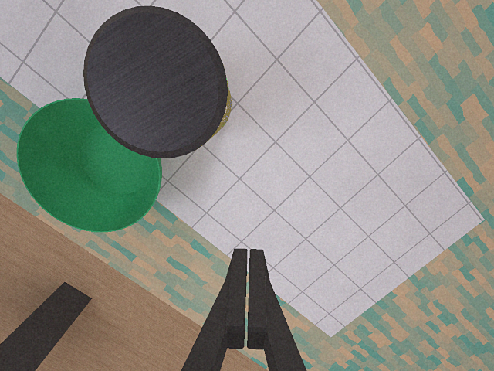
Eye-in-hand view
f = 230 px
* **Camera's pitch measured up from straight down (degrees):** 17
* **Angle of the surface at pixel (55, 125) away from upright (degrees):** 23
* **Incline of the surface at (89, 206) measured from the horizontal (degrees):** 65
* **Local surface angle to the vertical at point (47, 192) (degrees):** 15
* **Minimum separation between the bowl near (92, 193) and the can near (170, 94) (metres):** 0.009
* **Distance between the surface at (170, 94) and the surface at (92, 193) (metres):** 0.174
